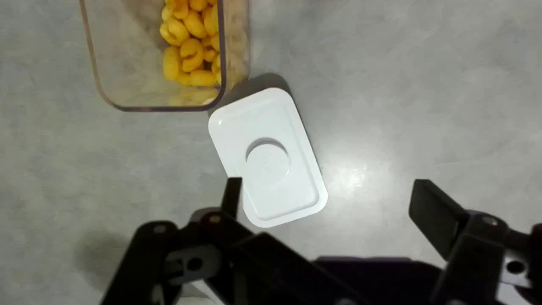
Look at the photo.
the round button at pixel (267, 162) physical width: 5.3 cm
lens-to-round button at pixel (267, 162) distance: 38.4 cm
